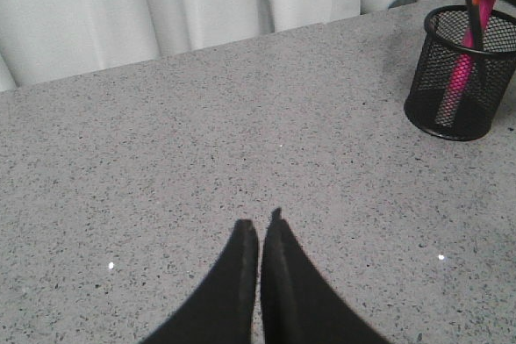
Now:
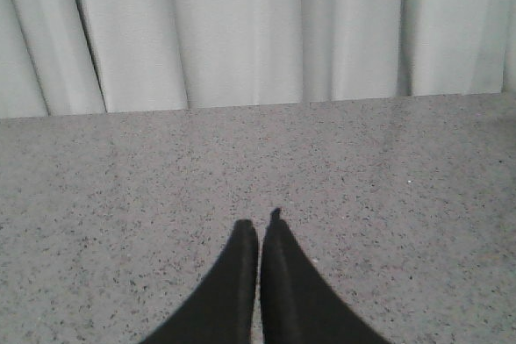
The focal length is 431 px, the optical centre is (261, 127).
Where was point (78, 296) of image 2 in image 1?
out of view
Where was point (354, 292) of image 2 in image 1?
hidden
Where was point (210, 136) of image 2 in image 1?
[49, 125]
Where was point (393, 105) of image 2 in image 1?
[257, 48]
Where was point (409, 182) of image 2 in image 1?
[280, 146]
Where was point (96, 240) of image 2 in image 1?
out of view
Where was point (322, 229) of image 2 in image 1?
[194, 229]
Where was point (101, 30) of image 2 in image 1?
out of view
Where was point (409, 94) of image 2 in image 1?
[272, 30]
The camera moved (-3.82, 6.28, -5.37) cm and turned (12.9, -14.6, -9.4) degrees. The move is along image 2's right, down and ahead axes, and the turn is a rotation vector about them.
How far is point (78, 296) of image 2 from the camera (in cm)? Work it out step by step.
In image 1: out of view, so can't triangulate
Depth: about 30.9 cm
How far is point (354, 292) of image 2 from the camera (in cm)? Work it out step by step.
In image 1: hidden, so can't triangulate
Depth: about 30.7 cm
